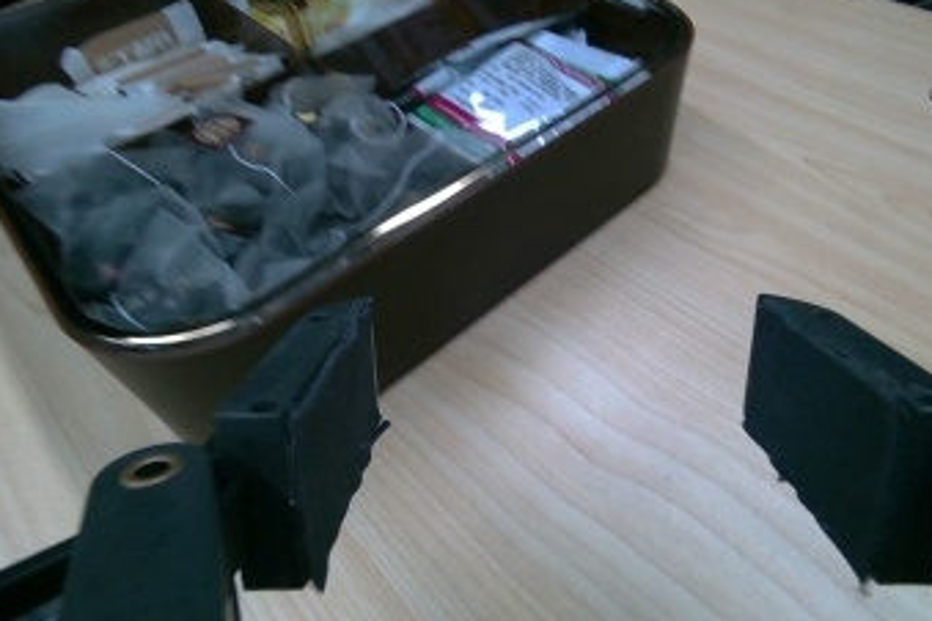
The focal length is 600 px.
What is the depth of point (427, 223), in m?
0.178
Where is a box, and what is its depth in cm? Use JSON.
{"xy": [501, 215], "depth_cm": 20.2}
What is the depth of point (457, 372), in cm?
21.7
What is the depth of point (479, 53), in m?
0.255
